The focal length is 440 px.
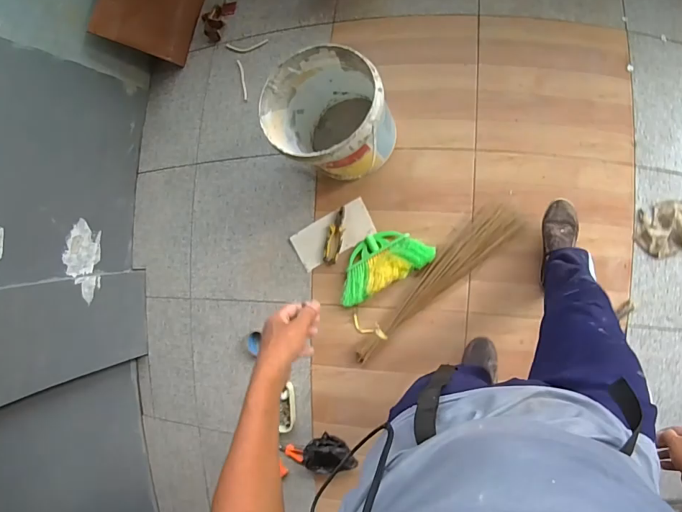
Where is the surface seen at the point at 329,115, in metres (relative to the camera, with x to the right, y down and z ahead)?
(-0.048, -0.450, 1.370)

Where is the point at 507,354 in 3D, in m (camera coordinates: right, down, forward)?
(0.477, 0.279, 1.181)

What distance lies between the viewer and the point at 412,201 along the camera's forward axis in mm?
1304

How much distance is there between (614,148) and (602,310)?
2.407ft

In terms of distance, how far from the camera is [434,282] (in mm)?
1259

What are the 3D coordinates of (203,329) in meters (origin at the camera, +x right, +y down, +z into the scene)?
(-0.503, 0.246, 1.539)

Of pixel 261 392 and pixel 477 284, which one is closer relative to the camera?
pixel 261 392

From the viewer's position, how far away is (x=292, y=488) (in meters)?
1.432

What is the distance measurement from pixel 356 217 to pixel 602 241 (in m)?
0.745

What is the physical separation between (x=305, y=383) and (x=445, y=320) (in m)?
0.505

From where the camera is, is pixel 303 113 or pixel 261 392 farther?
pixel 303 113

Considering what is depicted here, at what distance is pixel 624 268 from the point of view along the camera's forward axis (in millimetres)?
1095

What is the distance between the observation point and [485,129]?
1.252 metres

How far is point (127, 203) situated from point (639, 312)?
185.0 cm

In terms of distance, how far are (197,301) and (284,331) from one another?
42.87 inches

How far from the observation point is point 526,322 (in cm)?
117.1

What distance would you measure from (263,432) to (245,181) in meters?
1.154

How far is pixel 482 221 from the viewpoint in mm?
1230

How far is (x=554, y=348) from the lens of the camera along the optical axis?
61.4 cm

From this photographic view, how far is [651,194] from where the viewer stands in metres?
1.065
